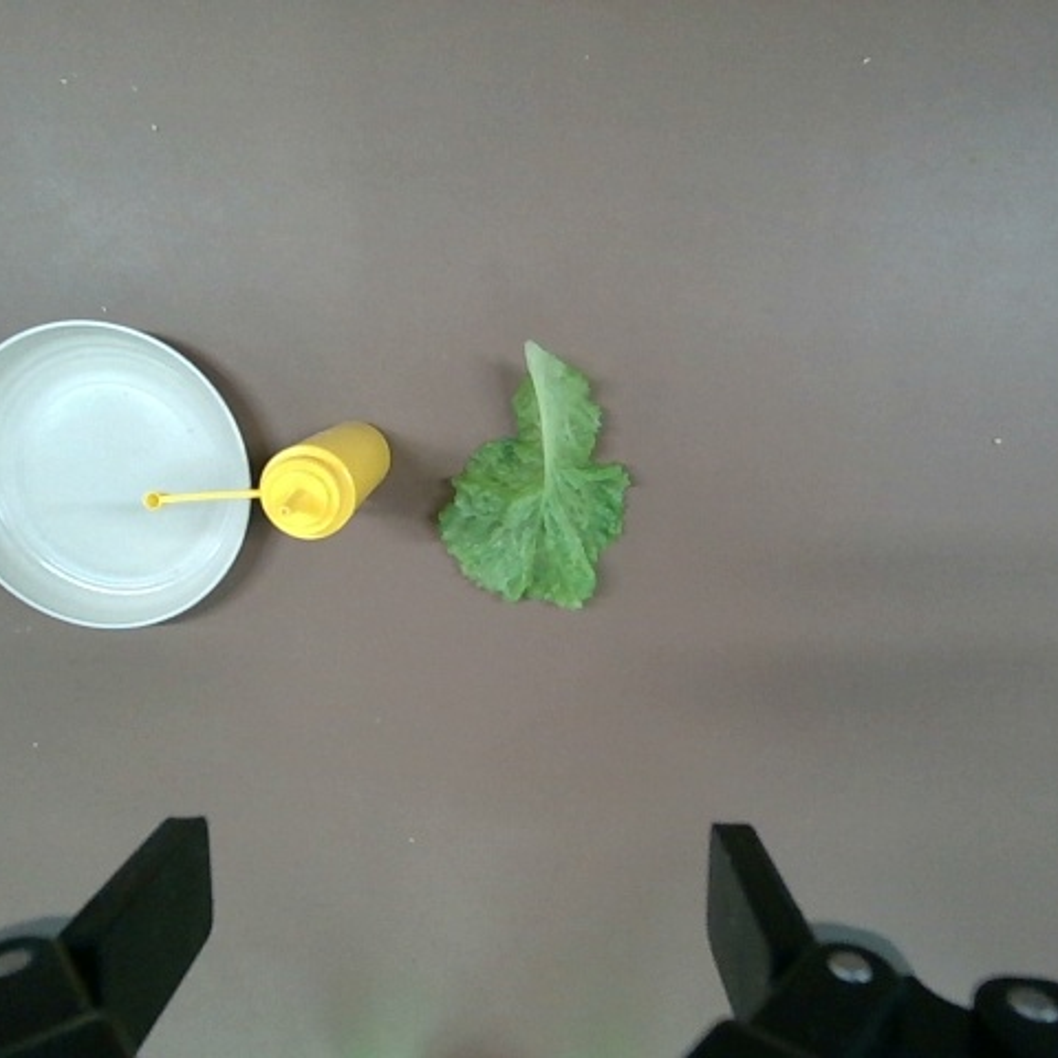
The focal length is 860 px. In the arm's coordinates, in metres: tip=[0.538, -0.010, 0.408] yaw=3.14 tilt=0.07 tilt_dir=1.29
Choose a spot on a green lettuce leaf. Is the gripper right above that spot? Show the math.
Green lettuce leaf: at (530, 519)
Going straight down, the gripper lands at: (512, 512)
Gap right in the picture: about 0.011 m
Gap up in the picture: about -0.004 m
Picture right, in the arm's axes = (cos(yaw), sin(yaw)) = (cos(3.14), sin(3.14)) = (-1.000, 0.002)
Picture up, in the arm's axes = (-sin(yaw), cos(yaw)) = (-0.002, -1.000)
Move = gap right * picture right + gap up * picture up = 0.011 * (-1.000, 0.002) + (-0.004) * (-0.002, -1.000) = (-0.011, 0.004) m
Goal = tip + move = (0.538, -0.010) + (-0.011, 0.004) = (0.527, -0.006) m
Distance to move = sqrt((-0.011)^2 + 0.004^2) = 0.012 m
Lined up (within 0.02 m)? 0.012 < 0.02, so yes
